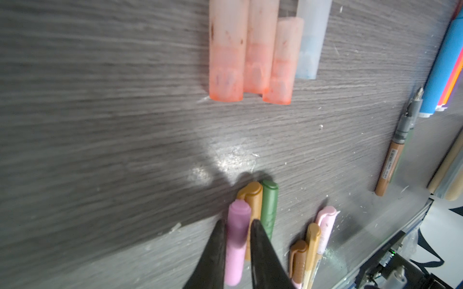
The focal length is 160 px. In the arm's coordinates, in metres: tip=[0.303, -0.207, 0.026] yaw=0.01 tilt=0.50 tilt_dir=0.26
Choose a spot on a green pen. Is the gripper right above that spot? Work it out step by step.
Green pen: at (270, 186)
Spot straight below the gripper: (235, 231)
Offset right in the picture ≈ 0.030 m
Offset up in the picture ≈ 0.015 m
Picture right, in the arm's axes = (cos(yaw), sin(yaw)) = (cos(0.01), sin(0.01)) = (1.000, 0.010)
Picture up, in the arm's axes = (-sin(yaw), cos(yaw)) = (-0.010, 1.000)
Move = offset right × picture right + offset up × picture up = 0.030 × (1.000, 0.010) + 0.015 × (-0.010, 1.000) = (0.030, 0.015) m
New position = tip + move = (0.303, -0.207) + (0.030, 0.015) = (0.333, -0.192) m
Length of the move = √(0.030² + 0.015²) = 0.034 m
Lined up (within 0.02 m)? 0.034 ≥ 0.02, so no
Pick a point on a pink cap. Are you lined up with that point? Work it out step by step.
Pink cap: at (238, 209)
Spot straight below the gripper: (235, 231)
Offset right in the picture ≈ 0.004 m
Offset up in the picture ≈ 0.010 m
Picture right, in the arm's axes = (cos(yaw), sin(yaw)) = (cos(0.01), sin(0.01)) = (1.000, 0.010)
Picture up, in the arm's axes = (-sin(yaw), cos(yaw)) = (-0.010, 1.000)
Move = offset right × picture right + offset up × picture up = 0.004 × (1.000, 0.010) + 0.010 × (-0.010, 1.000) = (0.004, 0.010) m
New position = tip + move = (0.303, -0.207) + (0.004, 0.010) = (0.307, -0.197) m
Length of the move = √(0.004² + 0.010²) = 0.011 m
Lined up (within 0.02 m)? 0.011 < 0.02, so yes
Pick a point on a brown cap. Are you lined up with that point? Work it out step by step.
Brown cap: at (298, 251)
Spot straight below the gripper: (235, 231)
Offset right in the picture ≈ 0.075 m
Offset up in the picture ≈ -0.075 m
Picture right, in the arm's axes = (cos(yaw), sin(yaw)) = (cos(0.01), sin(0.01)) = (1.000, 0.010)
Picture up, in the arm's axes = (-sin(yaw), cos(yaw)) = (-0.010, 1.000)
Move = offset right × picture right + offset up × picture up = 0.075 × (1.000, 0.010) + (-0.075) × (-0.010, 1.000) = (0.076, -0.074) m
New position = tip + move = (0.303, -0.207) + (0.076, -0.074) = (0.379, -0.281) m
Length of the move = √(0.076² + (-0.074)²) = 0.106 m
Lined up (within 0.02 m)? 0.106 ≥ 0.02, so no
